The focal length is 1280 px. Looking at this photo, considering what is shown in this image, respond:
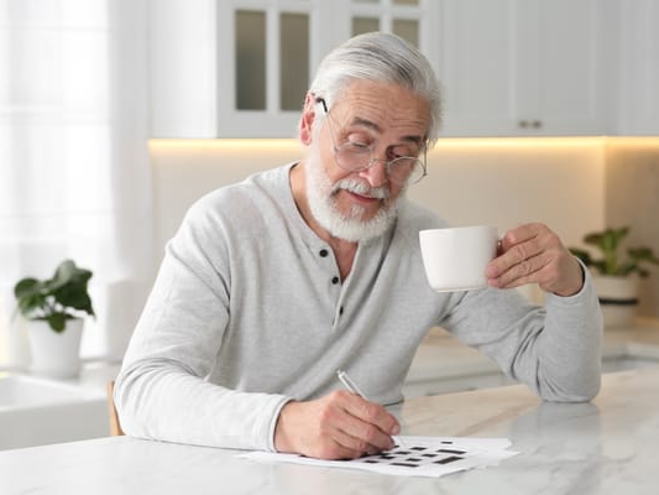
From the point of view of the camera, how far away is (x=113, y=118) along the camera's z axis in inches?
140

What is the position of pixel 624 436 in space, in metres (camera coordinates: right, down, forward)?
(0.41, 0.26, 1.77)

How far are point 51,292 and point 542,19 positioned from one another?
5.91ft

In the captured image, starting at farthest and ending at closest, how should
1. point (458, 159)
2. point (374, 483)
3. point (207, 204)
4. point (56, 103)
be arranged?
point (458, 159) → point (56, 103) → point (207, 204) → point (374, 483)

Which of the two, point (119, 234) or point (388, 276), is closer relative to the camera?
point (388, 276)

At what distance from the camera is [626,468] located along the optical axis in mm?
1566

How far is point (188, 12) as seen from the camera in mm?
3488

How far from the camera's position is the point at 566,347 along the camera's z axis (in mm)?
2104

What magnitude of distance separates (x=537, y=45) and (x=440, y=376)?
1217 mm

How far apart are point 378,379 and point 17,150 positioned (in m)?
1.59

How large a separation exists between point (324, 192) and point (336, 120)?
0.12 m

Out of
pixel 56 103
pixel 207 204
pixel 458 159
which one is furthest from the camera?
pixel 458 159

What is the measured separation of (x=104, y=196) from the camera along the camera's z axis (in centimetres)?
355

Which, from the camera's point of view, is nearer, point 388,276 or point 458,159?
point 388,276

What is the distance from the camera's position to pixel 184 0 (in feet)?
11.5

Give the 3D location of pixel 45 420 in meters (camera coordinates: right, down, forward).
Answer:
(-0.64, 0.39, 2.87)

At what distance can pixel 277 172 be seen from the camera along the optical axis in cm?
228

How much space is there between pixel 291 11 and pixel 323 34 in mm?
116

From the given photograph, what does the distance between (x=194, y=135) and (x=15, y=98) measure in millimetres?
482

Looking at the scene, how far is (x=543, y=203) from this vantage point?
4.53m

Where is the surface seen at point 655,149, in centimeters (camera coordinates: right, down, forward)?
(114, -34, 447)

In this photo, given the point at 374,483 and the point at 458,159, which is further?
the point at 458,159

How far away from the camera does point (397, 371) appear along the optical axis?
2.22 metres
